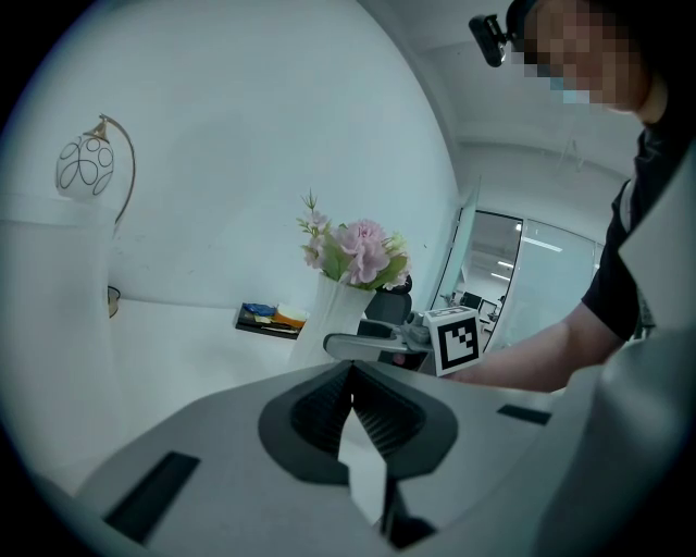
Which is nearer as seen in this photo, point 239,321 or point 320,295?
point 320,295

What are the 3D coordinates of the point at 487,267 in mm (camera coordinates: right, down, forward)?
(3382, -296, 3299)

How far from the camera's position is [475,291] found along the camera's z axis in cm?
343.3

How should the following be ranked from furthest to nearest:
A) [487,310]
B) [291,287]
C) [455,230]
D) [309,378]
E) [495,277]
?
[495,277] > [487,310] > [455,230] > [291,287] > [309,378]

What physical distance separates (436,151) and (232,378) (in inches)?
74.07

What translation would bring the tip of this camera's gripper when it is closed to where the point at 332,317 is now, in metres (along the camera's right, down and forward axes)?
(-0.028, -0.009, 0.078)

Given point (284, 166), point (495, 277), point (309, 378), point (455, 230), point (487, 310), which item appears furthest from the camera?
point (495, 277)

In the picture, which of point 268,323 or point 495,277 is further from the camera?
point 495,277

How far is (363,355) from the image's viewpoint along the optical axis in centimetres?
17.1

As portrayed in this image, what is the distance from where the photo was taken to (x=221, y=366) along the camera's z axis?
0.251m

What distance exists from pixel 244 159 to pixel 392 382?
1.935 ft

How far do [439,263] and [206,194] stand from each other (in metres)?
2.335

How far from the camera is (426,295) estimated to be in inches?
79.13

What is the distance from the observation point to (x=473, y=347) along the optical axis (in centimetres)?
15.6

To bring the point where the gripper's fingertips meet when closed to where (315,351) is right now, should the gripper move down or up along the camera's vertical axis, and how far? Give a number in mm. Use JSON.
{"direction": "down", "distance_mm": 38}

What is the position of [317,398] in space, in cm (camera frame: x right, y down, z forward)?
(-1.5, 5.5, 6.5)

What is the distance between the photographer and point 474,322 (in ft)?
0.525

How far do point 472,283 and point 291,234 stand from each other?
4.403m

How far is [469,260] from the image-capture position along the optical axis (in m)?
3.551

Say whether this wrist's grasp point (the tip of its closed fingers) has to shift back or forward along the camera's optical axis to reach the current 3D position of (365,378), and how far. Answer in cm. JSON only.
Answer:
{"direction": "back", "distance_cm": 2.4}

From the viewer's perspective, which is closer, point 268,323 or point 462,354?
point 462,354

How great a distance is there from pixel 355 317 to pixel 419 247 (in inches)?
53.98

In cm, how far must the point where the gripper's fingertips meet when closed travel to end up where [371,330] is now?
14.4

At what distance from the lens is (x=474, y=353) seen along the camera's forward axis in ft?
0.509

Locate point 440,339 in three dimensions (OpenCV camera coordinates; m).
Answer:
(0.101, 0.067, 0.161)

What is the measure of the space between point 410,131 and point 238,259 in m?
1.232

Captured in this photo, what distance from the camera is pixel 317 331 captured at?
194 mm
